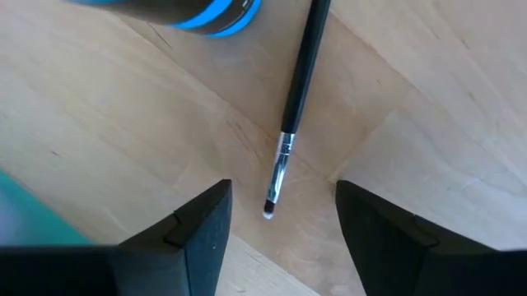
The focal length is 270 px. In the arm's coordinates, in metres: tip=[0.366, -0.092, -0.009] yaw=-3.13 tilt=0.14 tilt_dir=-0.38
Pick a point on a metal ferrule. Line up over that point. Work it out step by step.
Metal ferrule: at (286, 141)
Spot straight below the gripper: (288, 189)
Offset right in the image: about -0.001 m
Offset up in the image: about 0.021 m
Image right, in the arm's axes = (cos(yaw), sin(yaw)) = (cos(-3.13), sin(-3.13)) = (-1.000, -0.012)
Image up, in the arm's axes = (-sin(yaw), cos(yaw)) = (0.012, -1.000)
Move = offset right * image right + offset up * image up = -0.001 * (-1.000, -0.012) + 0.021 * (0.012, -1.000) = (0.001, -0.021) m
New position = tip + move = (0.366, -0.092) + (0.001, -0.021) = (0.367, -0.113) m
Length of the move = sqrt(0.001^2 + (-0.021)^2) = 0.021 m
Lined up before moving (within 0.02 m)? 0.021 >= 0.02, so no
